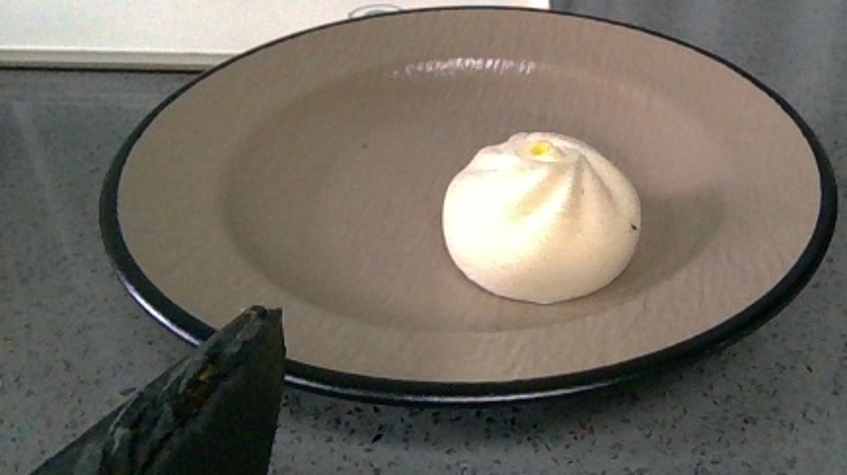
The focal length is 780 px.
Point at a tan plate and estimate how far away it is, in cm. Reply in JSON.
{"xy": [281, 185], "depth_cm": 26.2}
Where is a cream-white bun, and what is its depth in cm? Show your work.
Position in the image: (542, 215)
Endpoints: (442, 218), (639, 218)
Size in pixels = 639 - 442 = 197 px
Real size ~ 5.6 cm
Depth = focal length * real size / size in pixels = 780 * 5.6 / 197 = 22.2 cm
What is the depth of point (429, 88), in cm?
32.1
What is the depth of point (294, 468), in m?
0.196
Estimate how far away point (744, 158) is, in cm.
25.7
